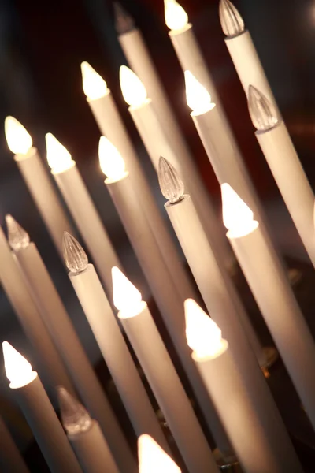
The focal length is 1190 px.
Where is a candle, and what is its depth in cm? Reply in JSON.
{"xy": [154, 273], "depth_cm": 86.6}
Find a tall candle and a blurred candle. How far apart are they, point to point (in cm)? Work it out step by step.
Tall candle: pixel (82, 209), depth ≈ 92.1 cm
Blurred candle: pixel (38, 180), depth ≈ 96.7 cm
Offset across the image ≈ 4.6 cm
Depth offset = 96.7 - 92.1 = 4.6 cm
Total distance = √(offset across the image² + depth offset²) = √(4.6² + 4.6²) = 6.5 cm
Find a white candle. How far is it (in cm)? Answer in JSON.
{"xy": [133, 164], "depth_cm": 95.0}
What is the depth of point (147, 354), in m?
0.765
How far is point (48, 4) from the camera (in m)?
1.065
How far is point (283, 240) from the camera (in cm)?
102.6
